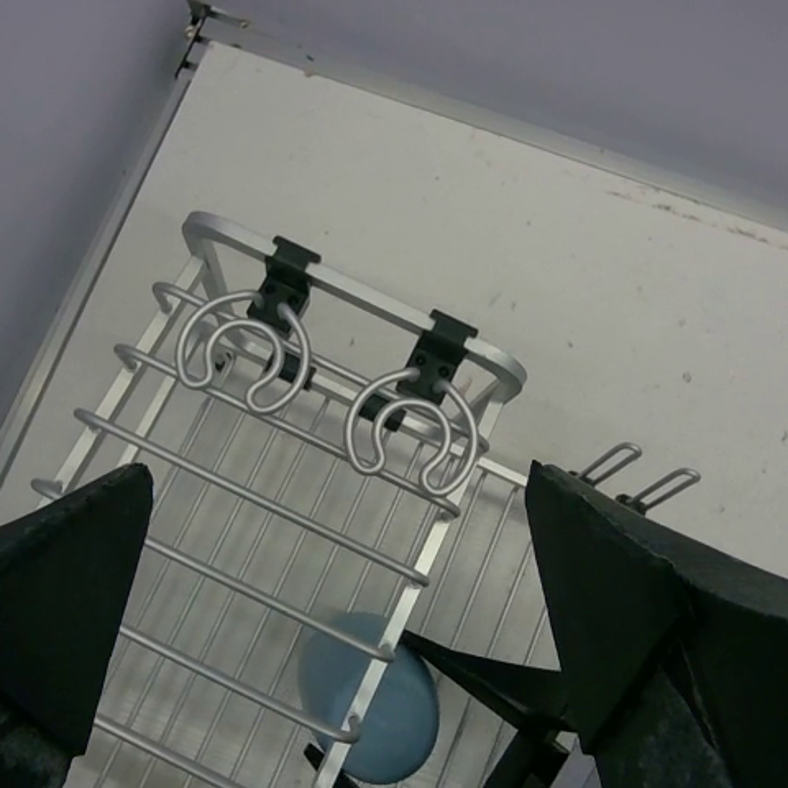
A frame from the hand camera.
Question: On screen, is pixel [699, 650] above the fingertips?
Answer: no

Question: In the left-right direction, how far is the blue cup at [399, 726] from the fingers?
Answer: right: 2.3 cm

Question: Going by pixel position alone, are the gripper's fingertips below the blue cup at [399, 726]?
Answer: no

